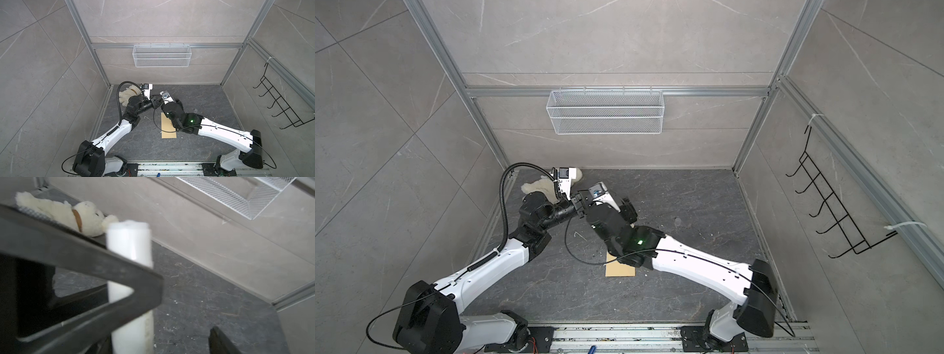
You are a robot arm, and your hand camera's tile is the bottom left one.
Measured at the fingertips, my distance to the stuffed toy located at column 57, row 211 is 0.448 m.
